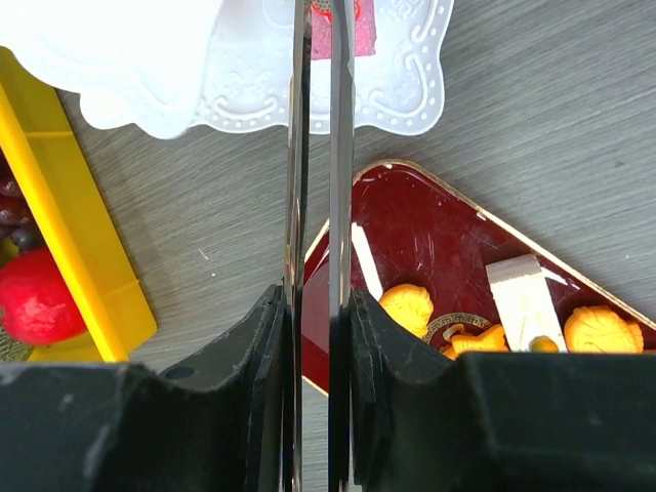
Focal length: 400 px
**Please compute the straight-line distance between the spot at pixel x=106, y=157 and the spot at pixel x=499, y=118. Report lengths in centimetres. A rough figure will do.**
29 centimetres

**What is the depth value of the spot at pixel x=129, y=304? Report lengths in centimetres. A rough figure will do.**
32 centimetres

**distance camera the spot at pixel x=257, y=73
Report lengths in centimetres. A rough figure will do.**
25 centimetres

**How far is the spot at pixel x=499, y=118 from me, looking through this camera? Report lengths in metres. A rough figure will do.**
0.22 metres

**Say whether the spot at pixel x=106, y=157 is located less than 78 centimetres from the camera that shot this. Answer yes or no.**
yes

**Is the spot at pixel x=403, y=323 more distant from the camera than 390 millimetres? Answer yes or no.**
no

